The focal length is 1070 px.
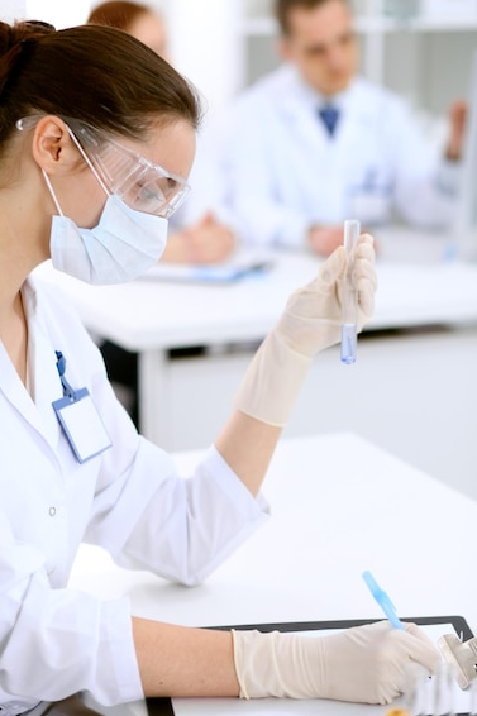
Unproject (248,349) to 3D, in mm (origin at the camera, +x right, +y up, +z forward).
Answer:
(25, 20, 2594)

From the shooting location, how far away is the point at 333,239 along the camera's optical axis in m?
3.11

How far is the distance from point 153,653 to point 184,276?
1728 millimetres

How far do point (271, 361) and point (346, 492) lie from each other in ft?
0.97

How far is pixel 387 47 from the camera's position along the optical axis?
15.9 feet

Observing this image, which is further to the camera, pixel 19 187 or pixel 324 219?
pixel 324 219

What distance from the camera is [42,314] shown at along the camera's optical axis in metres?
1.35

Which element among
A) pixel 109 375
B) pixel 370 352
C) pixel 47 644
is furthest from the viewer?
pixel 109 375

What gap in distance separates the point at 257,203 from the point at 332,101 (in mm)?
725

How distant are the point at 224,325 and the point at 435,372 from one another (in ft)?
1.96

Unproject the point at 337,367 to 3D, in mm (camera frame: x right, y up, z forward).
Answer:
(235, -23, 2539)

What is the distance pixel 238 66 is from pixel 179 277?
2118 millimetres

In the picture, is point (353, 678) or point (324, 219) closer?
point (353, 678)

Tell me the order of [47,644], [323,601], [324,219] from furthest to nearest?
1. [324,219]
2. [323,601]
3. [47,644]

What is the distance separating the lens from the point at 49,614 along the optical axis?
108 centimetres

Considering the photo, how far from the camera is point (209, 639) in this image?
114 centimetres

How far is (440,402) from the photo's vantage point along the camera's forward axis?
266cm

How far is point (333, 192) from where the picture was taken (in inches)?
164

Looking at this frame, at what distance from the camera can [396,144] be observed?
411 centimetres

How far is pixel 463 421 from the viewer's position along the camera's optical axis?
2693 mm

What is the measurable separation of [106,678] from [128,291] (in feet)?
5.49

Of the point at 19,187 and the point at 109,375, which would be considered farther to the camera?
the point at 109,375

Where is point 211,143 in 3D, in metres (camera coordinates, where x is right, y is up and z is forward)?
(-0.10, 0.83, 4.15)
